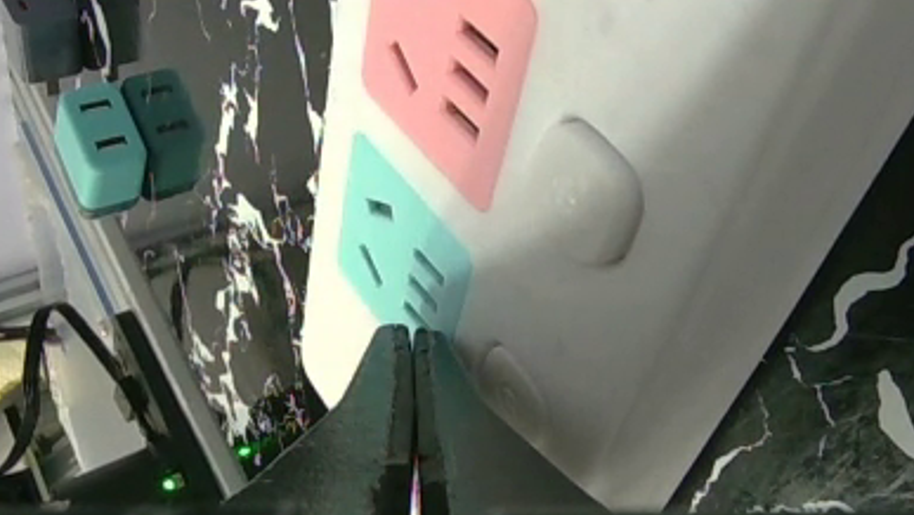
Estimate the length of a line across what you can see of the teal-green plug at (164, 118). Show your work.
Physical size ≈ 4.7 cm
Endpoints: (155, 71), (180, 192)
Size in the image = √((180 - 155)² + (192 - 71)²) = 124 px
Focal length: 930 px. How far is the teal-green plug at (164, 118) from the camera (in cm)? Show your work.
Distance from the camera = focal length · physical size / size in the image = 930 · 4.7 / 124 = 35.2 cm
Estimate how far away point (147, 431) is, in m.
0.478
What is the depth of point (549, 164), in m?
0.110
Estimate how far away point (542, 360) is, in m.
0.124
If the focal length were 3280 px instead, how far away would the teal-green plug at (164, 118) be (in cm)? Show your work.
Distance from the camera = focal length · physical size / size in the image = 3280 · 4.7 / 124 = 124.3 cm
